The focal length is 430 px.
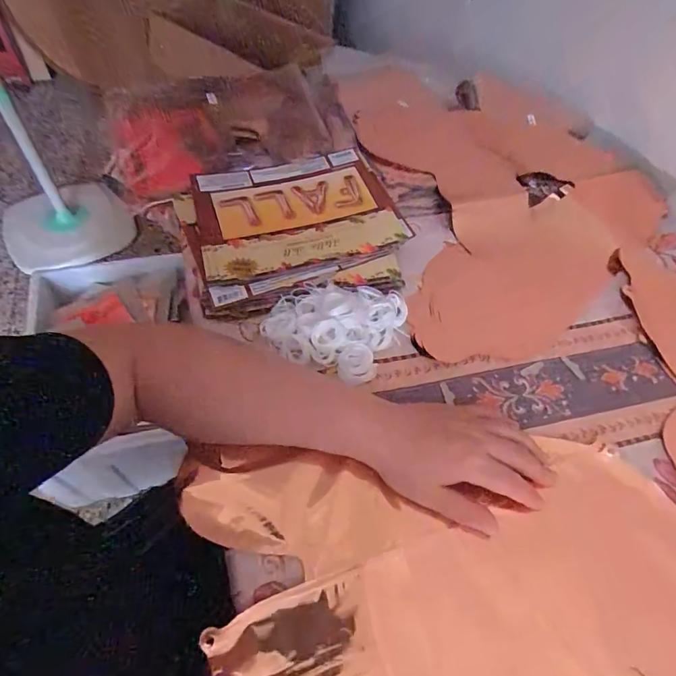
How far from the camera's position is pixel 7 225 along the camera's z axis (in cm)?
133.0

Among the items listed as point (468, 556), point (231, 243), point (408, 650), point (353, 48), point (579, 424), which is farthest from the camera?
point (353, 48)

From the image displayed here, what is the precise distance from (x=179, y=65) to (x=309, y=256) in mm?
310

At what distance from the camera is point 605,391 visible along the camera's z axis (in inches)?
15.94

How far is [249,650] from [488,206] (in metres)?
0.48

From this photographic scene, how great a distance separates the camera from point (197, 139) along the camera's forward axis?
2.054 feet

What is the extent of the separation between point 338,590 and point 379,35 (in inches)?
23.95

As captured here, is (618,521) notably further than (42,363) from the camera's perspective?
Yes

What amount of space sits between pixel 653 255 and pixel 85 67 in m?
0.73

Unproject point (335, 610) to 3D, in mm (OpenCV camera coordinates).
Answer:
(-2, 185, 291)

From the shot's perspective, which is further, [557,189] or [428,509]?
[557,189]

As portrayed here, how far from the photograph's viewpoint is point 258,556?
312 millimetres

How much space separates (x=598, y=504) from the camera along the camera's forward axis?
35.0 cm

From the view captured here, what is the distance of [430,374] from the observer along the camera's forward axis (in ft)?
1.32

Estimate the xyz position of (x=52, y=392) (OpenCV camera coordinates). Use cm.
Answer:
(-19.5, 3.7, 29.2)

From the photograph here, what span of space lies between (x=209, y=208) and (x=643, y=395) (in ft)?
1.54

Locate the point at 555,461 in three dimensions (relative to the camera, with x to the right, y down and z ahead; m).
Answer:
(0.186, 0.105, 0.367)

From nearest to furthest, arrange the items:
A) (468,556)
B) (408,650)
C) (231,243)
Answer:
(408,650), (468,556), (231,243)

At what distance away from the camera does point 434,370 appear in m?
0.41

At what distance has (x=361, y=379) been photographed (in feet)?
1.29

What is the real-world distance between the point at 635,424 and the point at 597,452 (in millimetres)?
55

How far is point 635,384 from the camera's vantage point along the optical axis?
0.41 metres

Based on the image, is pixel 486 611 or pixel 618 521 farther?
pixel 618 521
